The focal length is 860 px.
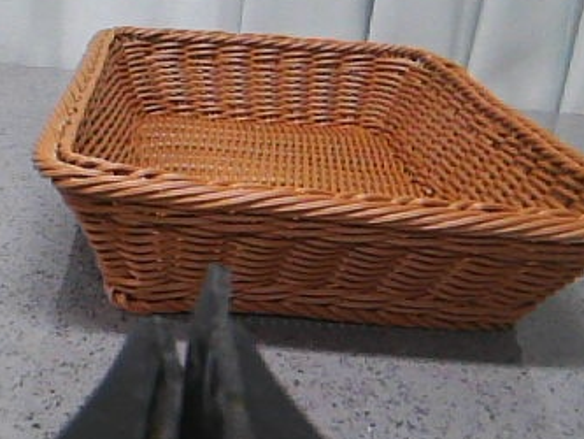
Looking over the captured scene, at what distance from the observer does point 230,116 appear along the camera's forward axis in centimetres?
61.0

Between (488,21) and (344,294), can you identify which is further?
(488,21)

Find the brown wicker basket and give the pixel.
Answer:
(335,181)

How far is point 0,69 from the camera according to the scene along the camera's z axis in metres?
0.729

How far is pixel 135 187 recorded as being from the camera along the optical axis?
29.6 centimetres

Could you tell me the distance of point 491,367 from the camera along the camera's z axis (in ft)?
1.150

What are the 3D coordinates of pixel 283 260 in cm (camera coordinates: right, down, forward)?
(-0.3, 1.6, 32.9)

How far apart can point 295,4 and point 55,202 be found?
380mm

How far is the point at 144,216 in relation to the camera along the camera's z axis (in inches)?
12.11

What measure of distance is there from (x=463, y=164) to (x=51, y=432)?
0.951 ft

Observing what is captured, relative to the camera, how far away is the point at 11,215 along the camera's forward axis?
16.86 inches

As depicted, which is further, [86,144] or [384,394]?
[86,144]

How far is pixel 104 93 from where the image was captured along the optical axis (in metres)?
0.477

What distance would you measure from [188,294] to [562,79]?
0.592m

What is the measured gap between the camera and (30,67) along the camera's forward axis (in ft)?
2.464

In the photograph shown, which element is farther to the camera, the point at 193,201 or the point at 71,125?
the point at 71,125

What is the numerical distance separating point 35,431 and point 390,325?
0.524ft

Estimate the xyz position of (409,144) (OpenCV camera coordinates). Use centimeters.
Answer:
(7.4, -4.8, 55.9)
